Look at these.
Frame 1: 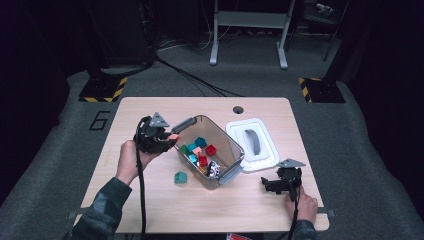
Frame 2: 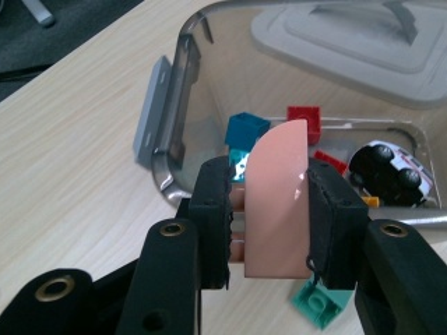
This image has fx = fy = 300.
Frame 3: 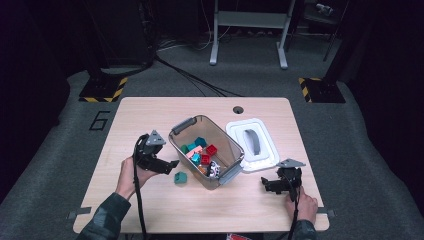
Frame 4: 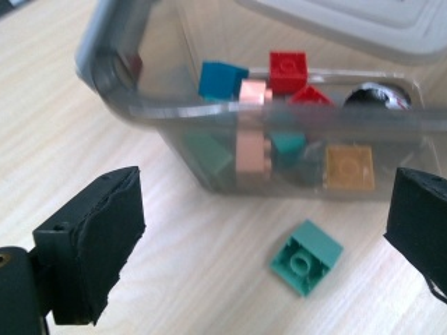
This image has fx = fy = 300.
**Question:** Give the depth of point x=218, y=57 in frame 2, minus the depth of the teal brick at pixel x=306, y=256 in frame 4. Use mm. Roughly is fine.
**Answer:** 55

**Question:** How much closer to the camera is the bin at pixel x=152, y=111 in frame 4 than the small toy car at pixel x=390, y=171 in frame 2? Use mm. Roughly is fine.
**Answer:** 116

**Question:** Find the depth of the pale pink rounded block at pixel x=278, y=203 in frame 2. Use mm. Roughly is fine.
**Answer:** 101

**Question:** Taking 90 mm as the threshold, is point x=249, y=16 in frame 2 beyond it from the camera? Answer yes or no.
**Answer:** yes

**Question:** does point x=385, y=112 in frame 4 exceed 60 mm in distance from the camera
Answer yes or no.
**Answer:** yes

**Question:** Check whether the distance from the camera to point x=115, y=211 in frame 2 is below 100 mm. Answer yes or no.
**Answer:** no

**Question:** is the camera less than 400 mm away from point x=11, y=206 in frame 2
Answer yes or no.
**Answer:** yes

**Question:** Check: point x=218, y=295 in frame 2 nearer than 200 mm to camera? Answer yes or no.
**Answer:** no

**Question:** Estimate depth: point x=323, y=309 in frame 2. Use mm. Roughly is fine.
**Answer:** 226

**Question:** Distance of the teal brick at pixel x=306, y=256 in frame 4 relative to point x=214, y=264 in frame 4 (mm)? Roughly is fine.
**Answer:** 66

